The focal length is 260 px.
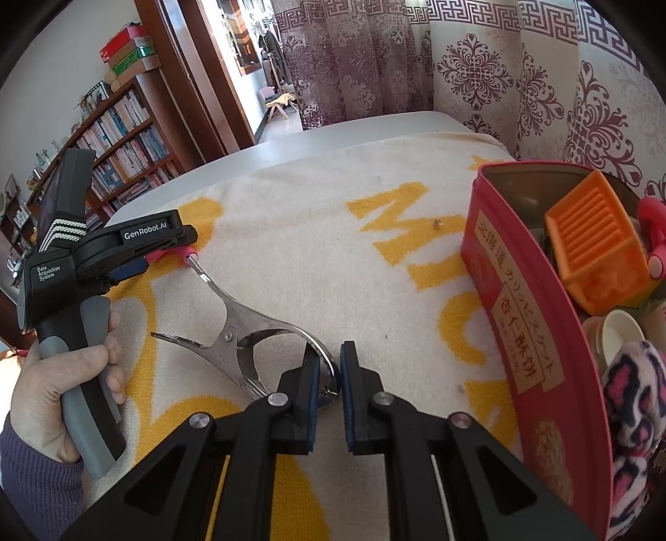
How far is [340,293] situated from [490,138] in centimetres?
28.3

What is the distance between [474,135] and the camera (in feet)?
0.80

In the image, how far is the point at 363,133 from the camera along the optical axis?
32.4 centimetres

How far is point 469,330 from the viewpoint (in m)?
0.12

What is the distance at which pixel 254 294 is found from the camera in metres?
0.17

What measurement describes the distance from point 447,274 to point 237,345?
127mm

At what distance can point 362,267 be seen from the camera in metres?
0.16

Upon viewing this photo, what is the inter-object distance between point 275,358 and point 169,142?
1349 mm

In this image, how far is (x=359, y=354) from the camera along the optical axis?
0.418 ft

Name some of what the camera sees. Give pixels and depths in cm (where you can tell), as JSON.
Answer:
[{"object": "red tin", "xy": [520, 325], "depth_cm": 8.6}, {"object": "curtains", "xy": [499, 70]}, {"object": "pink foam roller", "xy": [182, 253], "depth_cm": 21.8}]

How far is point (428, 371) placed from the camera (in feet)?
0.37

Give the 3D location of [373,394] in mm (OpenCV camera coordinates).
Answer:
(16, 38, 82)

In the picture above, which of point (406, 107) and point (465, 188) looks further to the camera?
point (406, 107)

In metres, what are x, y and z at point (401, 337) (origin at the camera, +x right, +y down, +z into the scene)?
(0.038, 0.028, 0.127)

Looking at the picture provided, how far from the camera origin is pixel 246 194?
0.27 metres

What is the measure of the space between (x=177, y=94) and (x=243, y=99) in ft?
5.24

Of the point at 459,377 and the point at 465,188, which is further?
the point at 465,188

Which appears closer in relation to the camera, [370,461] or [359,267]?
[370,461]
